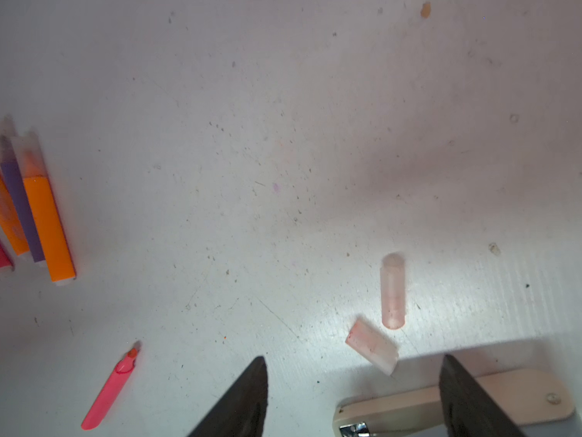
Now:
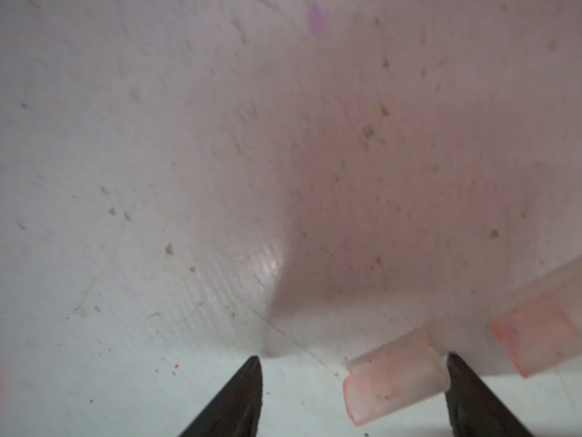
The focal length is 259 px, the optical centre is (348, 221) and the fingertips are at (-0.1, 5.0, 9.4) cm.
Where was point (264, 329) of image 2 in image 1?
[264, 310]
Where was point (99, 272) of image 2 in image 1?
[199, 286]
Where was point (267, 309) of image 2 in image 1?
[265, 299]
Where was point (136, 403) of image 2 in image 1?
[203, 366]
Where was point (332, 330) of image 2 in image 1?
[293, 309]
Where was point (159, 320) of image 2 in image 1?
[220, 309]
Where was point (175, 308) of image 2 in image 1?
[227, 301]
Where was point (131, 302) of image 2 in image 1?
[210, 300]
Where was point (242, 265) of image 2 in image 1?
[254, 277]
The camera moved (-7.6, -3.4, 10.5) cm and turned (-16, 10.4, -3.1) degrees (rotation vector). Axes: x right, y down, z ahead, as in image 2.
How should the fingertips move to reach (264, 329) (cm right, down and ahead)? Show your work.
Match in image 1: (264, 310)
Lens distortion: small
Corrected for the turn = (264, 310) rotated by (16, -10.4, 3.1) degrees = (211, 232)
Parallax in y = 232 - 329 = -97 px
Pixels from centre = 232 - 221 = 11 px
Depth = (focal length · move down - pixels from centre · move ahead) / parallax = (259 · (-3.4) - 11 · 10.5) / (-97) = (-880.6 - 115.5) / (-97) = -996.1 / (-97) = 10.3 cm
Right of the camera ≈ -3.3 cm
Down from the camera ≈ 4.0 cm
Offset = (right, down, depth) - fingertips = (-3.3, 4.0, 10.3) - (-0.1, 5.0, 9.4) = (-3.2, -1.0, 0.9) cm
Would closing now pinch that exact spot? maybe
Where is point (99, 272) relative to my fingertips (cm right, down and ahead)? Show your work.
Match in image 1: (199, 286)
Lens distortion: small, but non-square pixels can throw off triangulation
Depth ≈ 9.4 cm
Right of the camera ≈ -9.0 cm
Down from the camera ≈ 1.7 cm
Offset = (right, down, depth) - fingertips = (-9.0, 1.7, 9.4) - (-0.1, 5.0, 9.4) = (-8.9, -3.3, 0.0) cm
Would closing now pinch that exact spot? no
